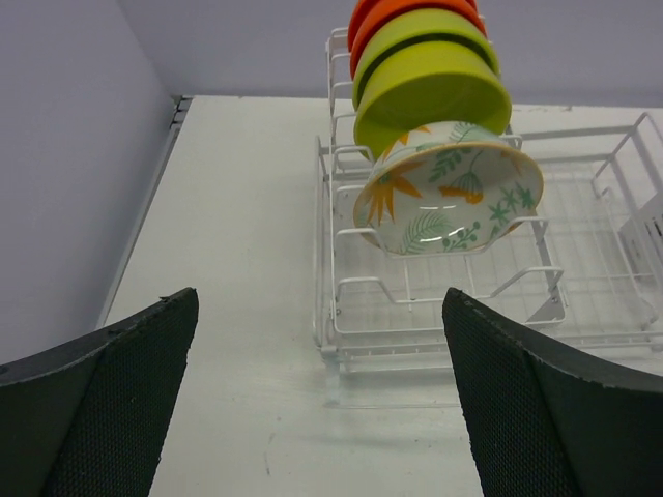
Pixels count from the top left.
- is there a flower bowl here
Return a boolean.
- true
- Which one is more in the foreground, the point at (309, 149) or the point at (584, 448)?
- I'd say the point at (584, 448).
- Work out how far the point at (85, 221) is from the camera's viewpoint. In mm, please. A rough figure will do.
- 575 millimeters, roughly.
